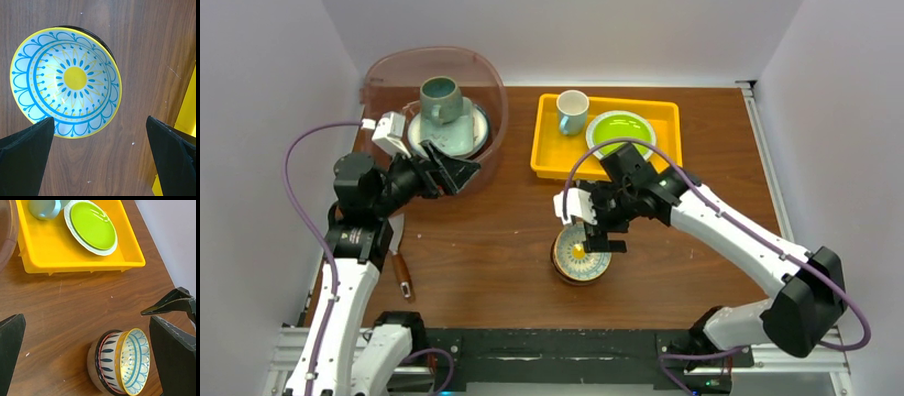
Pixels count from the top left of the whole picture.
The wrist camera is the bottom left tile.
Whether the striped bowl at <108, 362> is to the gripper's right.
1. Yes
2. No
1
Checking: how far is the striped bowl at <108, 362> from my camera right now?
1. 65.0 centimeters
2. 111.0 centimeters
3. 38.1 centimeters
3
